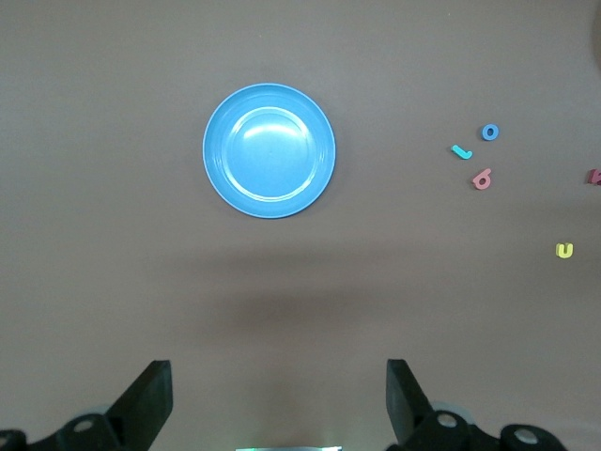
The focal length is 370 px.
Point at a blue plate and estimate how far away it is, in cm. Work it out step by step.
Position in the image: (268, 145)
Edge pixels: (269, 84), (269, 217)
Apparent span = 217 − 84 = 133 px
True span ≈ 19.8 cm
Depth = focal length × true span ÷ apparent span = 370 × 19.8 ÷ 133 = 55.1 cm
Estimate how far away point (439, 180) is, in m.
0.58
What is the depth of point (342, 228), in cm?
58.9
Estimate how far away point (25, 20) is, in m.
0.53
